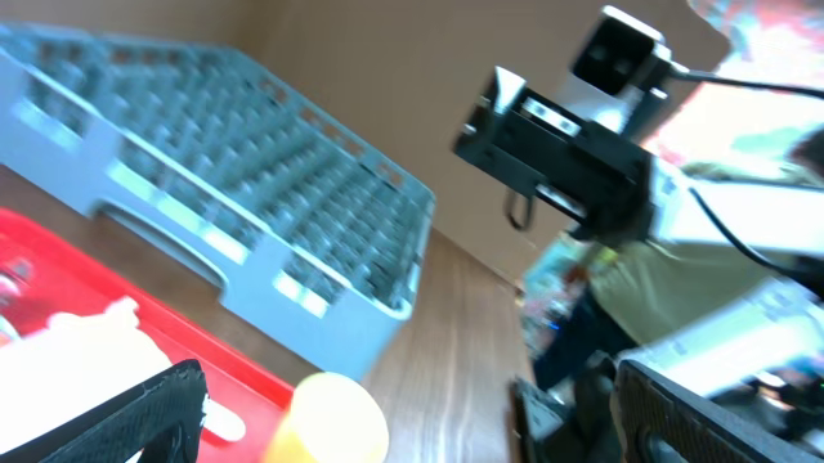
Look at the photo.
If the camera panned left, would the red tray seen at <75, 287>'s distance from the centre of the view grow?
No.
Which half of the photo could you skip when looking for the part of the red tray seen at <75, 287>, right or left?
Right.
